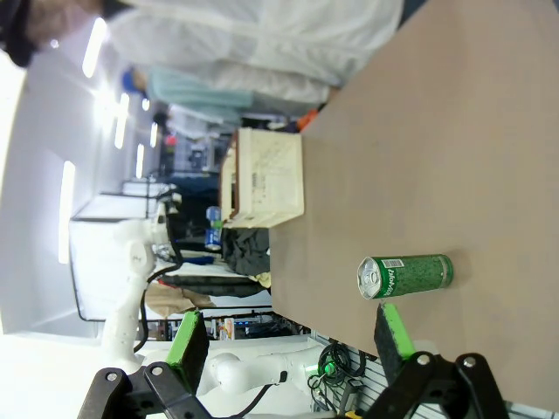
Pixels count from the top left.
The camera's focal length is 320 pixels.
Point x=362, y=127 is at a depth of 0.63 meters.
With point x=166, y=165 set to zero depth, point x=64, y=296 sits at -1.05 meters.
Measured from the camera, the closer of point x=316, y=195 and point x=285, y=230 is point x=316, y=195.
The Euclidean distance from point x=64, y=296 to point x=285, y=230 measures 2.19 meters.
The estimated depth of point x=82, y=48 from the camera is 2.62 meters.
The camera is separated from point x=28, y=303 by 1.73 meters.
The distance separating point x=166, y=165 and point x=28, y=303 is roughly 1.99 meters.
